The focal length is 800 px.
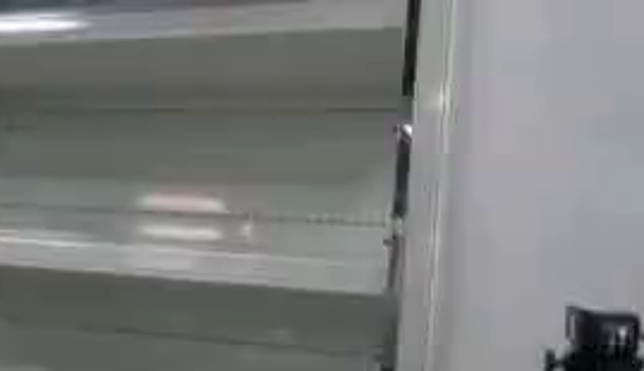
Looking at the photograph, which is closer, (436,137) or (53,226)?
(436,137)

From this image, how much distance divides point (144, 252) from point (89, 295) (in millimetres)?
472

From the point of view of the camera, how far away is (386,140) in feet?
4.607

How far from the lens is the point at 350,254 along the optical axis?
1383 millimetres

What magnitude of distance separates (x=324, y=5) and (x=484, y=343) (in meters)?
0.673

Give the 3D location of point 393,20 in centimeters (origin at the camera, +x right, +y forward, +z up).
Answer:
(8.8, 108.9, 21.3)

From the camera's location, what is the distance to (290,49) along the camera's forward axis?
1.198 m

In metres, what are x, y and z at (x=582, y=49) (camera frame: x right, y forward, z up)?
(0.449, 1.506, 0.234)

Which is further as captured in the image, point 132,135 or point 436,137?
point 132,135

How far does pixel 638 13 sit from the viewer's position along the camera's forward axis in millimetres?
1507

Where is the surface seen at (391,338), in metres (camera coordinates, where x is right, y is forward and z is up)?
(0.073, 0.877, -0.168)

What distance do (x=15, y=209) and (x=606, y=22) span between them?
115.4 centimetres

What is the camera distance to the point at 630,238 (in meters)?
1.439

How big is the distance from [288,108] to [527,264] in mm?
501

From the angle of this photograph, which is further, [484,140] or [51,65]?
[484,140]

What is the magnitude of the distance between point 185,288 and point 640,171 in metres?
0.814

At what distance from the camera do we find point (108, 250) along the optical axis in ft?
3.497

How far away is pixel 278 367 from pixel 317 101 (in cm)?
47.2

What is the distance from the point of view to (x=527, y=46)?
1519 millimetres

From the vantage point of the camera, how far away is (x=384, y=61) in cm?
123.6

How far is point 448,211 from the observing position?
1.474 metres
